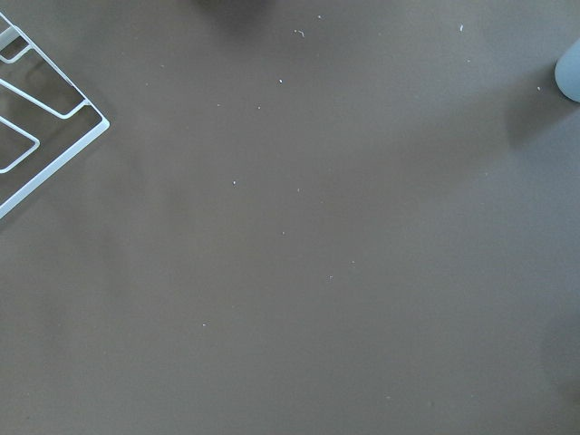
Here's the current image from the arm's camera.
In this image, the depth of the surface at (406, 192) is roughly 40.2 cm.
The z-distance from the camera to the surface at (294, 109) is 40.7 cm.
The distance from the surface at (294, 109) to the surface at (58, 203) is 23.4 cm.
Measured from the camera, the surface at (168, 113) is 39.8 cm away.
